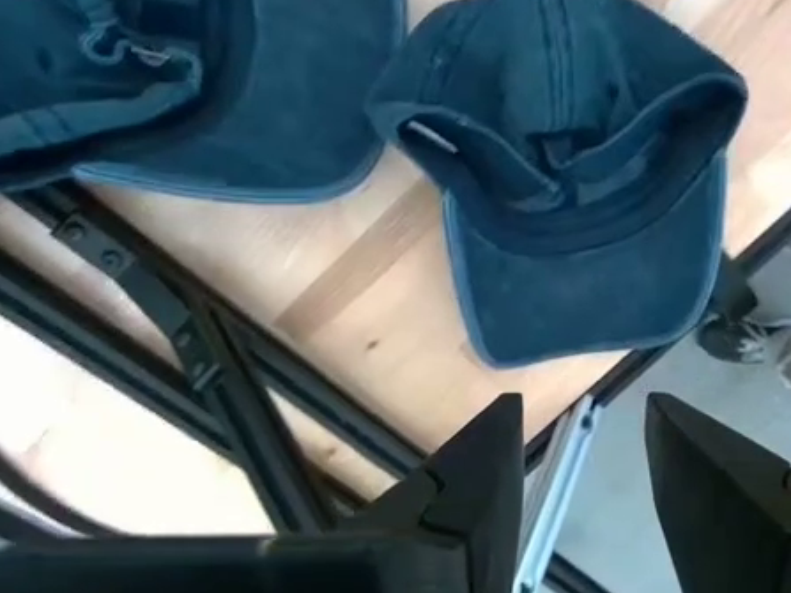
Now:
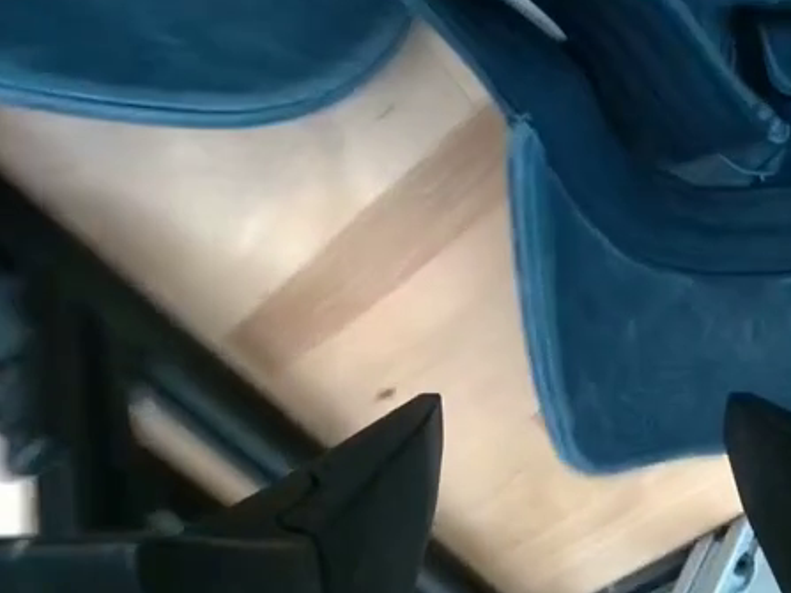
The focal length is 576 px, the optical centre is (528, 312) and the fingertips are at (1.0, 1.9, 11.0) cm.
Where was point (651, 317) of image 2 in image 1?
[515, 280]
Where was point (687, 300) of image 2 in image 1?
[532, 269]
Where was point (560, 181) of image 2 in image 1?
[464, 216]
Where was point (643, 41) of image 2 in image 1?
[494, 152]
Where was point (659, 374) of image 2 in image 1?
[524, 311]
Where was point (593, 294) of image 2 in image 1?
[486, 271]
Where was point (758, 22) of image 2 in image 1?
[543, 139]
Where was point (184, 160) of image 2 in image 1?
[252, 223]
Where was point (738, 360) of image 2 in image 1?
[562, 299]
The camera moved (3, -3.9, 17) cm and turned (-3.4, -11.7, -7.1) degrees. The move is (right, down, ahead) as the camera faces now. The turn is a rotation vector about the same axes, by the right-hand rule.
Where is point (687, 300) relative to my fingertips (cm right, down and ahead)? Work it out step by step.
In image 1: (532, 269)
Lens distortion: small
Without the rotation = (532, 269) rotated by (3.4, 11.7, 7.1) degrees = (659, 241)
Disparity in y = 241 − 300 = -59 px
Pixels from centre = 241 − 312 = -71 px
Depth = (focal length × move down − pixels from centre × move ahead) / disparity = (576 × (-3.9) − (-71) × 17) / (-59) = (-2246.4 − (-1207)) / (-59) = -1039.4 / (-59) = 17.6 cm
Right of the camera = (x − centre x) × depth / focal length = (687 − 528) × 17.6 / 576 = 4.9 cm
Down from the camera = (y − centre y) × depth / focal length = (300 − 312) × 17.6 / 576 = -0.4 cm
Offset = (right, down, depth) − fingertips = (4.9, -0.4, 17.6) − (1.0, 1.9, 11.0) = (3.9, -2.3, 6.6) cm
Between the fingers? no
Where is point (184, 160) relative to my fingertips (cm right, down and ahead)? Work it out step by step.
In image 1: (252, 223)
Lens distortion: small
Without the rotation = (252, 223) rotated by (3.4, 11.7, 7.1) degrees = (397, 170)
Disparity in x = 397 − 184 = 213 px
Pixels from centre = 397 − 528 = -131 px
Depth = (focal length × move right − pixels from centre × move ahead) / disparity = (576 × 3 − (-131) × 17) / 213 = (1728 − (-2227)) / 213 = 3955 / 213 = 18.6 cm
Right of the camera = (x − centre x) × depth / focal length = (184 − 528) × 18.6 / 576 = -11.1 cm
Down from the camera = (y − centre y) × depth / focal length = (160 − 312) × 18.6 / 576 = -4.9 cm
Offset = (right, down, depth) − fingertips = (-11.1, -4.9, 18.6) − (1.0, 1.9, 11.0) = (-12.1, -6.8, 7.6) cm
Between the fingers? no
